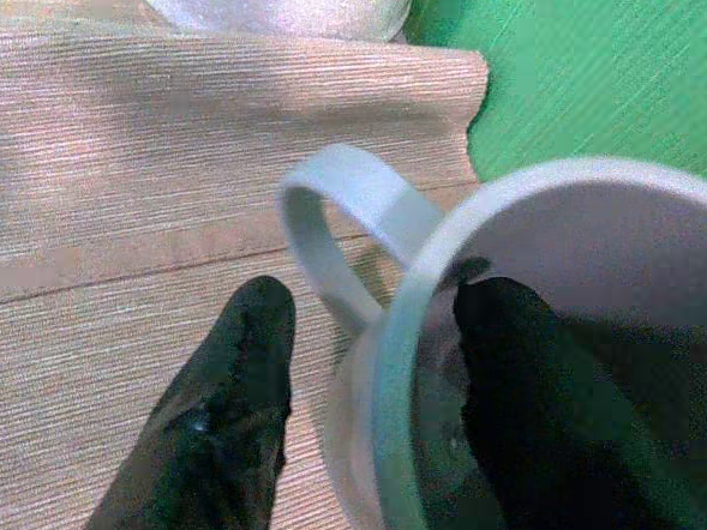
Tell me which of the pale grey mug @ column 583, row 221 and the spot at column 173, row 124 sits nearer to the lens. pale grey mug @ column 583, row 221
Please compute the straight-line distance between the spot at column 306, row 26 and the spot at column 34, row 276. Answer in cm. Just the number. 12.1
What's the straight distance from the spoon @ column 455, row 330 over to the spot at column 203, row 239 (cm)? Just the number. not visible
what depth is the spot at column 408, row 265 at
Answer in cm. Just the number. 7.8
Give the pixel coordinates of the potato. not in the image
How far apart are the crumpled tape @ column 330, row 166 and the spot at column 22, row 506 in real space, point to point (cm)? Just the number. crumpled tape not found
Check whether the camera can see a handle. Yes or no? yes
